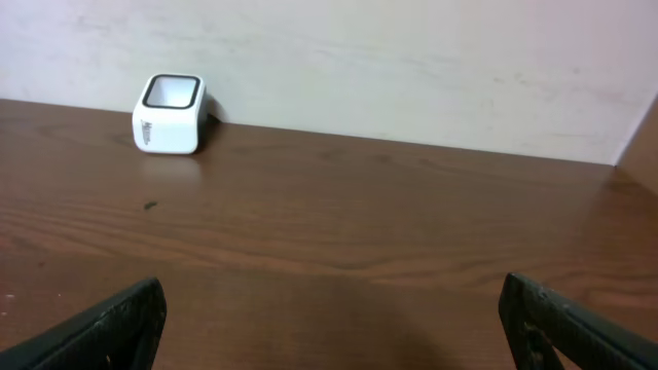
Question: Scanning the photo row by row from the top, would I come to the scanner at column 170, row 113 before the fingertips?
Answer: yep

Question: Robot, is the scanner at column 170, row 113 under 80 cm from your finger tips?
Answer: yep

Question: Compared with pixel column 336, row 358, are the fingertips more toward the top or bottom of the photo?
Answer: top

